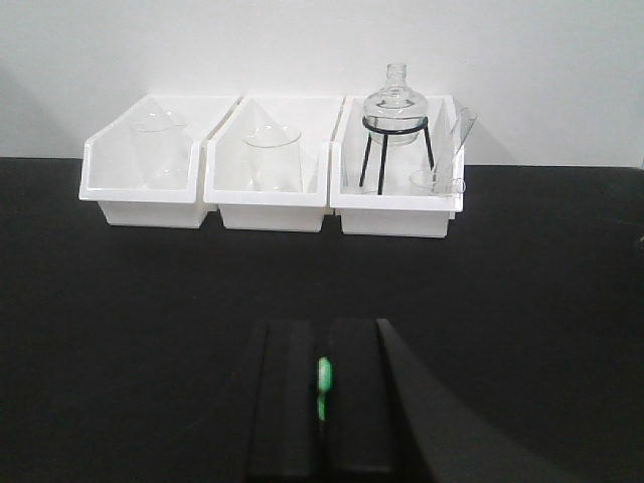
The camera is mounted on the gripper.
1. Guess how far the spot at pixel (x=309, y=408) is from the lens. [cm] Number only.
8.4
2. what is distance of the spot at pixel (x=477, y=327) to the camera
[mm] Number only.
482
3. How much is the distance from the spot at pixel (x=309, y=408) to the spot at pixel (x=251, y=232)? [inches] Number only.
22.1
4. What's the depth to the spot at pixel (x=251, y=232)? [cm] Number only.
63.9
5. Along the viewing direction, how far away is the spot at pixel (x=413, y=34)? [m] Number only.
0.687
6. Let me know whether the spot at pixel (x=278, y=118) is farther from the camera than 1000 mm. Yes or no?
no
